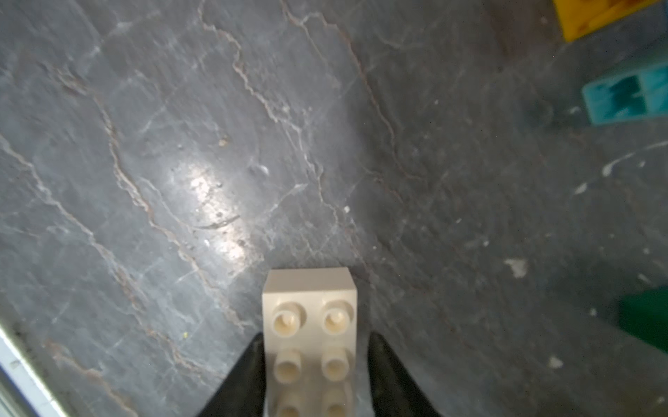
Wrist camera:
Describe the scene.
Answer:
A white toy brick with studs on top sits between dark gripper fingers on a grey, marbled surface with pale veins. Parts of yellow, turquoise and green objects show along the right side. A bright reflection shines on the surface, and a pale strip crosses the lower left corner.
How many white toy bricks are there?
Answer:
There is one white toy brick.
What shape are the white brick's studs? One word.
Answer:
Round
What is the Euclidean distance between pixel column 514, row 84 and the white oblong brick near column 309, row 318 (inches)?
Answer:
Roughly 4.3 inches.
